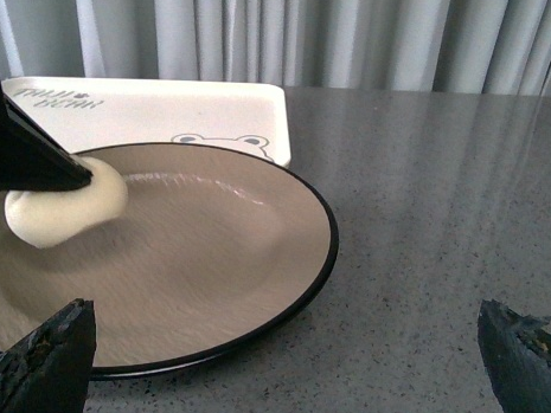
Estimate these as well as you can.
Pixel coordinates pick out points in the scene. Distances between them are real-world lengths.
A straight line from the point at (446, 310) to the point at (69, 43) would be 649 mm long.
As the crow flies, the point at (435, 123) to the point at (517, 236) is 254 mm.
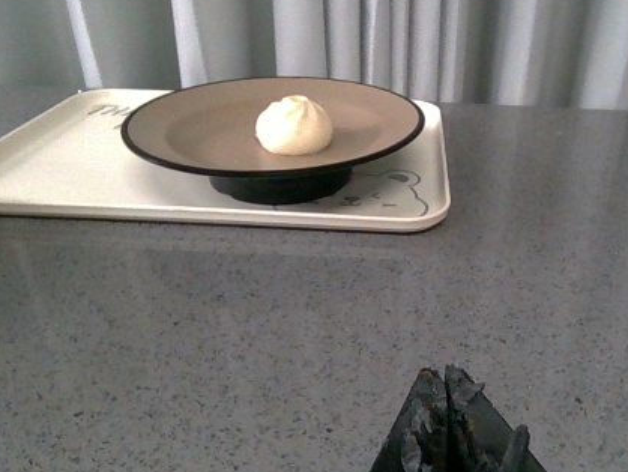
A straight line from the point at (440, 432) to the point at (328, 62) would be 636 mm long.
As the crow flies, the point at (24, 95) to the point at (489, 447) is 771 mm.
